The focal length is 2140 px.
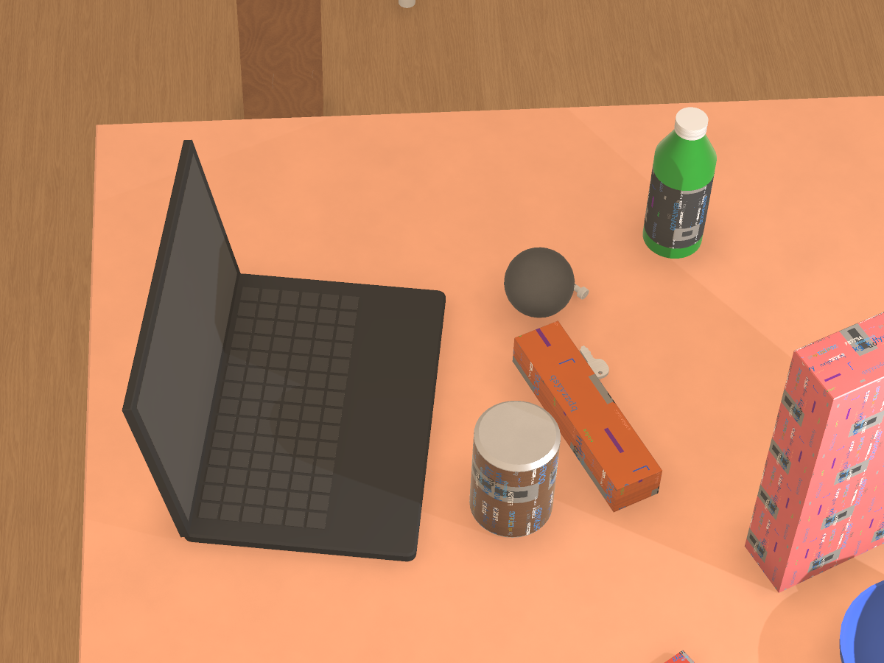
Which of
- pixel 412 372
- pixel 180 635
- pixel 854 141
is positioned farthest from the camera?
pixel 854 141

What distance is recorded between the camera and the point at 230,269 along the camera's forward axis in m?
2.012

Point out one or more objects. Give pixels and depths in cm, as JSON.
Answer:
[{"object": "laptop", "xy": [281, 395], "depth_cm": 195.6}, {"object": "box", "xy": [586, 416], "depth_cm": 192.0}]

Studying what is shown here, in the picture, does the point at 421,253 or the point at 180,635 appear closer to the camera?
the point at 180,635

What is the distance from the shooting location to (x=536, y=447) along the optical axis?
71.19 inches

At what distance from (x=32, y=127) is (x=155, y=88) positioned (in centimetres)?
20.5

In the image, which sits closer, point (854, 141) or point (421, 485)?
point (421, 485)

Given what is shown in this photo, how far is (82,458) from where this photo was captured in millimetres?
2942

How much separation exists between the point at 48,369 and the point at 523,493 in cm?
136.6

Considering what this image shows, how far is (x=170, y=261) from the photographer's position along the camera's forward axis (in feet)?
6.014

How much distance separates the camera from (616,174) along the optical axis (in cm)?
215.4

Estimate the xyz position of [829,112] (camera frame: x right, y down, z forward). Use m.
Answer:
(0.401, -0.227, 2.217)

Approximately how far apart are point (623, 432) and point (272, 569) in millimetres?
335

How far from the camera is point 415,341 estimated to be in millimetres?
2000

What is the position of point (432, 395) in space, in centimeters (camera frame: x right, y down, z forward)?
(-0.9, 5.8, 196.2)

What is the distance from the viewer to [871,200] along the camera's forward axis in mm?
2141

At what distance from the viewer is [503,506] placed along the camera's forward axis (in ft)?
6.041

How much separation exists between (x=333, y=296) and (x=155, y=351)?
0.283 m
